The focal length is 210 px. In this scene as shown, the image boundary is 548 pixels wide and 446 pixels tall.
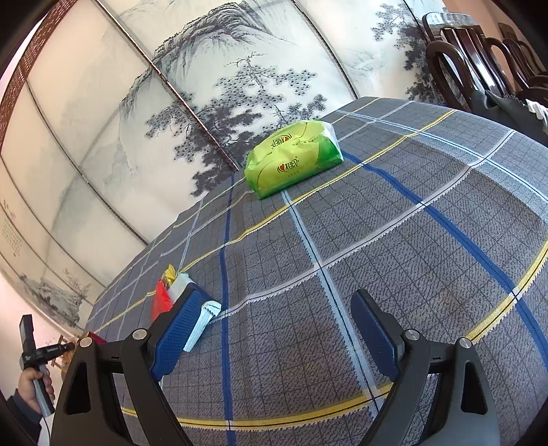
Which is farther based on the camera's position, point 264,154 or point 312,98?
point 312,98

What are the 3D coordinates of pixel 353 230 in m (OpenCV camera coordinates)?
(0.068, -0.002, 0.174)

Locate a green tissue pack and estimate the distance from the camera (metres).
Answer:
[294,158], 0.263 metres

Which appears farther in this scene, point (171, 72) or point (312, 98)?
point (312, 98)

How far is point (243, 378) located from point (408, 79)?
100.0 cm

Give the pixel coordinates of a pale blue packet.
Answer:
(203, 323)

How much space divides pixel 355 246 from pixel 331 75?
66.9cm

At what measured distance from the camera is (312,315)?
0.142 m

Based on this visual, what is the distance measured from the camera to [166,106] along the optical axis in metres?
0.495

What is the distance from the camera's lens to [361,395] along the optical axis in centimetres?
8.4

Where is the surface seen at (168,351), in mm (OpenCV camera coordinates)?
(-41, 46, 65)

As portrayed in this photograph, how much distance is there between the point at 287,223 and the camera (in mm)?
235

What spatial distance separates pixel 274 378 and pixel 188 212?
0.499 meters

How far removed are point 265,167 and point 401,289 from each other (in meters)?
0.226

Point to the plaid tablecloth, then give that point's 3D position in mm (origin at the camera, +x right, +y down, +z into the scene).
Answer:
[393, 223], at (97, -7, 153)

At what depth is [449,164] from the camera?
0.148 m

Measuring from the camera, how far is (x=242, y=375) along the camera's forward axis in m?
0.132

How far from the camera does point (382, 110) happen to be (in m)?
0.317

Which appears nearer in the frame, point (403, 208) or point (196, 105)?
point (403, 208)

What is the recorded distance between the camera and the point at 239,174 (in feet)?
1.634
